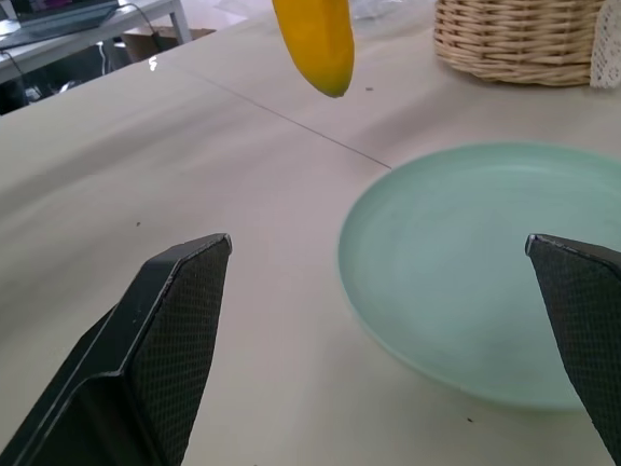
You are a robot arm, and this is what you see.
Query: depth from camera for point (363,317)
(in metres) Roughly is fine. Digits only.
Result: 0.22
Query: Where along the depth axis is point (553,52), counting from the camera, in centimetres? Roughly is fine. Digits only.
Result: 36
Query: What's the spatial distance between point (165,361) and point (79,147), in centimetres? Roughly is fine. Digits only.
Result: 50
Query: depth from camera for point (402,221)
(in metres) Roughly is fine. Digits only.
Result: 0.28
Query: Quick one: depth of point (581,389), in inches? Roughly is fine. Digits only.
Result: 3
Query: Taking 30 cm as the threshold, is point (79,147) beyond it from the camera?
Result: Yes
